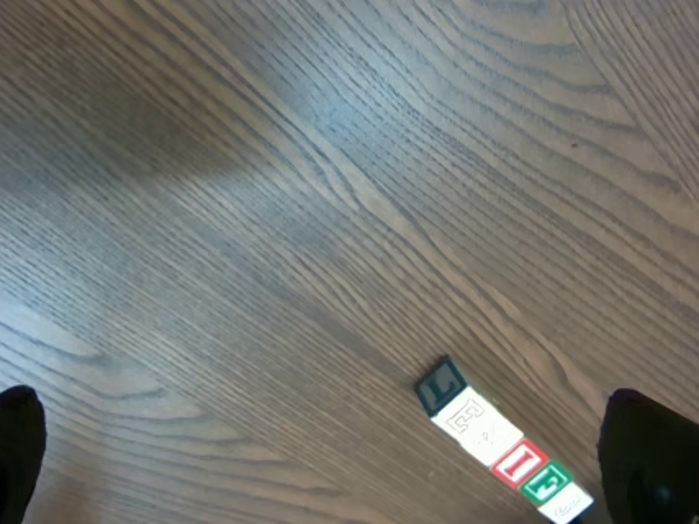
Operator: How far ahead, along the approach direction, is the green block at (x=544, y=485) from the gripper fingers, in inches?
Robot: The green block at (x=544, y=485) lies ahead of the gripper tips, along the gripper axis, by 6.4 in.
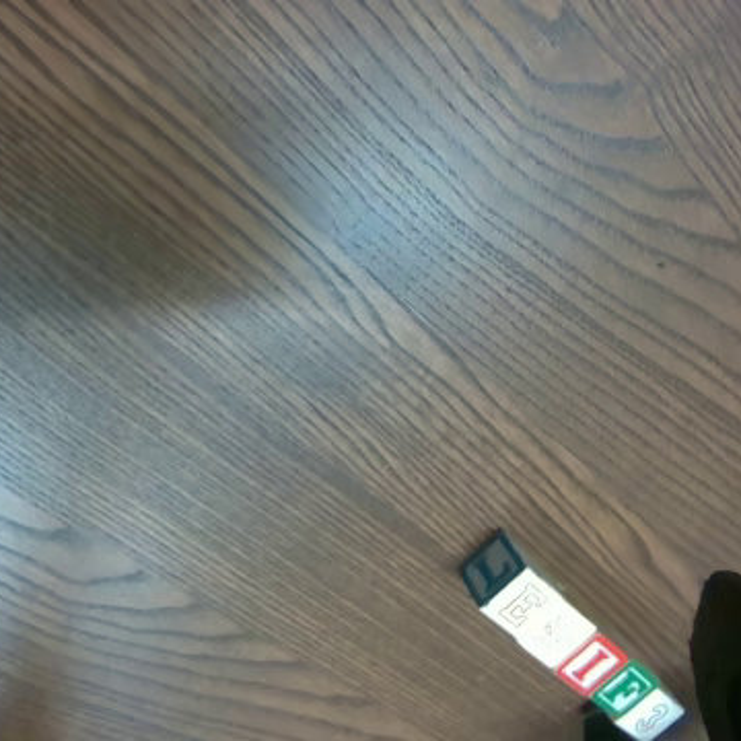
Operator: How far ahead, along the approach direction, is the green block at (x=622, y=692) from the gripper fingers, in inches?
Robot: The green block at (x=622, y=692) lies ahead of the gripper tips, along the gripper axis, by 6.4 in.
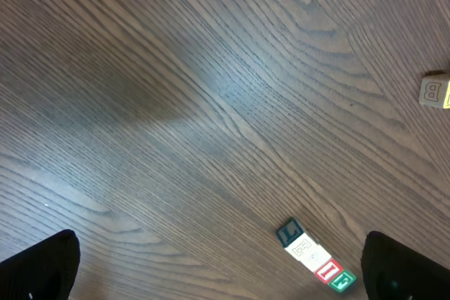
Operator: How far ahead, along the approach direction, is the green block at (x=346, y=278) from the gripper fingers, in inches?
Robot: The green block at (x=346, y=278) lies ahead of the gripper tips, along the gripper axis, by 6.5 in.
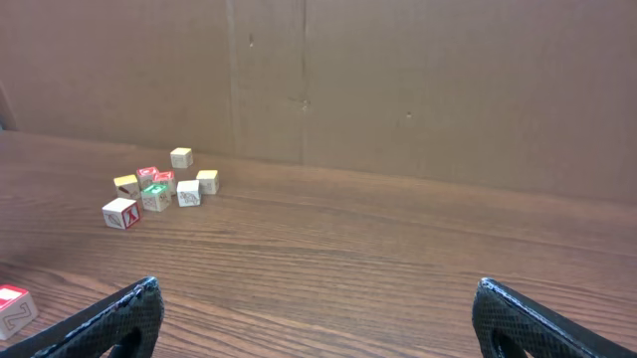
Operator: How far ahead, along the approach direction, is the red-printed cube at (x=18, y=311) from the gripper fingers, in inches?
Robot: The red-printed cube at (x=18, y=311) lies ahead of the gripper tips, along the gripper axis, by 5.5 in.
